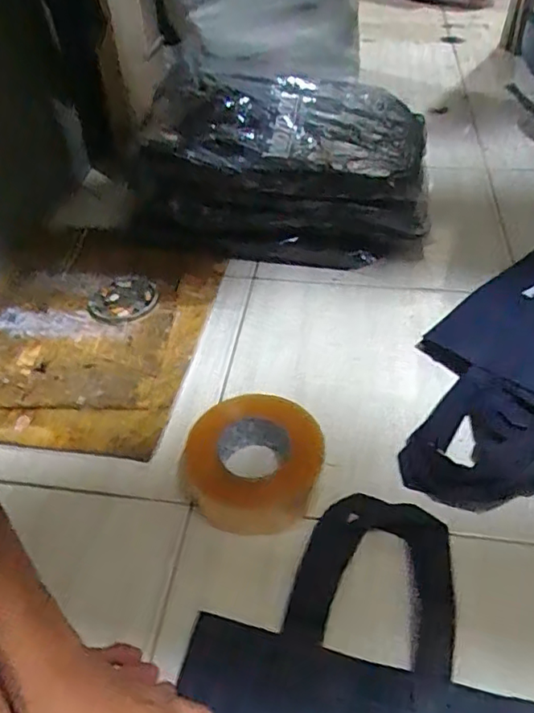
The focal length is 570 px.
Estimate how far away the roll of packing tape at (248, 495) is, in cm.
60.5
